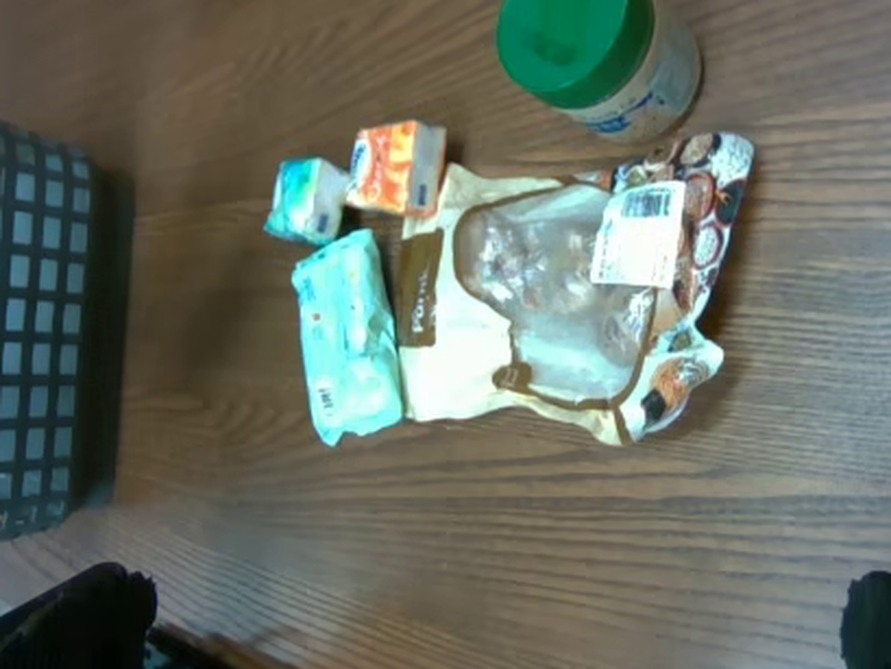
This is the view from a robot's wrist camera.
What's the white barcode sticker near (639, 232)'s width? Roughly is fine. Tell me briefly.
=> Somewhere near 38 millimeters.
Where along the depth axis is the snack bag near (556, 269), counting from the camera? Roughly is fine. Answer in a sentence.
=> The depth is 359 millimeters.
